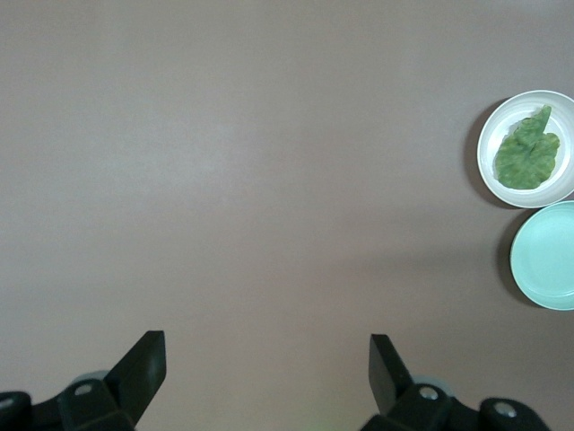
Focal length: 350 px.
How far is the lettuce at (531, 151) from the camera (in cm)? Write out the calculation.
Actual size ~ 10.0 cm
Opposite edges: (512, 132), (552, 171)
Size in pixels = sqrt((552 - 512)**2 + (171 - 132)**2) = 56 px
Distance = focal length * actual size / size in pixels = 350 * 10.0 / 56 = 62.5 cm
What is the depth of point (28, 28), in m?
0.612
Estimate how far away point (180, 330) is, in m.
0.672
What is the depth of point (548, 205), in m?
0.606
